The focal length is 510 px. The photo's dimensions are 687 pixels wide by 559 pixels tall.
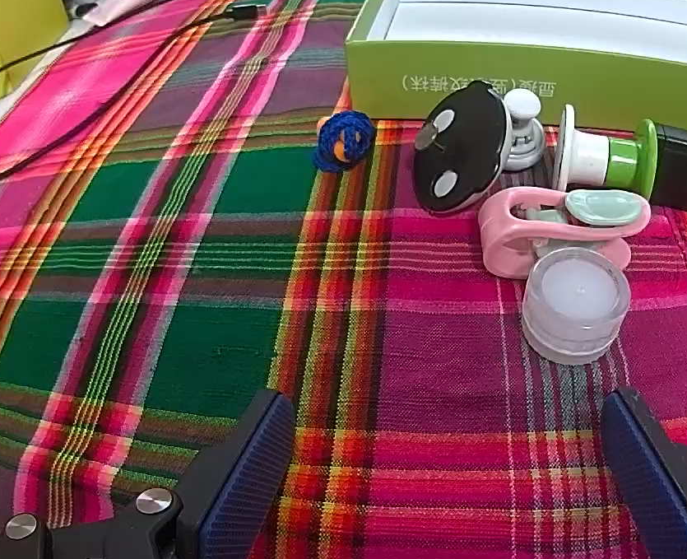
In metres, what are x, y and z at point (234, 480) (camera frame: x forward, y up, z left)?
(0.085, -0.036, 0.021)

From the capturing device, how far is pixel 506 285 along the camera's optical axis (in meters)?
0.141

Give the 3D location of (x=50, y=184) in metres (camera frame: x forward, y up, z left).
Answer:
(0.221, 0.045, 0.149)

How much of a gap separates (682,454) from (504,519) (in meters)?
0.042

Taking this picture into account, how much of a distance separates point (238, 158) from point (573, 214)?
0.440 ft

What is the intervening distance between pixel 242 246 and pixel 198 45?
19.6 centimetres

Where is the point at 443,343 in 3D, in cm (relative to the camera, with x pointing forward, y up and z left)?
(13.3, -1.7, -2.7)

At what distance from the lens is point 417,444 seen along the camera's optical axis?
0.116 m

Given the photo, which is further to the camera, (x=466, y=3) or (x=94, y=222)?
(x=466, y=3)

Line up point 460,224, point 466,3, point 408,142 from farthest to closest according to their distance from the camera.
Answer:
point 466,3, point 408,142, point 460,224

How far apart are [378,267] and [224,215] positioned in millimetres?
64

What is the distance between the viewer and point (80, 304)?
16.5 centimetres

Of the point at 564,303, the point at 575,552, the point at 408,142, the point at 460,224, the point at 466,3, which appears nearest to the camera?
the point at 575,552

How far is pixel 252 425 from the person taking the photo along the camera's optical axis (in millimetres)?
101

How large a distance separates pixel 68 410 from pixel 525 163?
0.172m

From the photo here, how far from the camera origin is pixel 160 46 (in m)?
0.299

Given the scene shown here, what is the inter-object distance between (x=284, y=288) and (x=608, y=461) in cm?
10.3

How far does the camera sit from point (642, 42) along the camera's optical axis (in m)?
0.229

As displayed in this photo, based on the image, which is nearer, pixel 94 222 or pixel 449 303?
pixel 449 303

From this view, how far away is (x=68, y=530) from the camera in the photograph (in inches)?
2.90

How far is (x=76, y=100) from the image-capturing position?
279 mm

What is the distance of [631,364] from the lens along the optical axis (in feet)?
0.384

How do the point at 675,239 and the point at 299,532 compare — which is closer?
the point at 299,532
